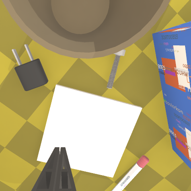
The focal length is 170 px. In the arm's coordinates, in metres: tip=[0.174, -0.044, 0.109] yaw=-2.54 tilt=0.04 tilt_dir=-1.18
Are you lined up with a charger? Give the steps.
Charger: at (30, 72)
Spot straight below the gripper: (65, 110)
Offset right in the picture ≈ -0.032 m
Offset up in the picture ≈ 0.044 m
Picture right, in the arm's axes = (cos(yaw), sin(yaw)) = (cos(-2.54), sin(-2.54)) = (-0.824, -0.566)
Picture up, in the arm's axes = (-sin(yaw), cos(yaw)) = (0.566, -0.824)
Move = offset right × picture right + offset up × picture up = -0.032 × (-0.824, -0.566) + 0.044 × (0.566, -0.824) = (0.051, -0.018) m
Target = tip + move = (0.174, -0.044) + (0.051, -0.018) = (0.225, -0.062) m
Distance to move = √(0.051² + (-0.018)²) = 0.054 m
Lined up (within 0.02 m)? 0.054 ≥ 0.02, so no
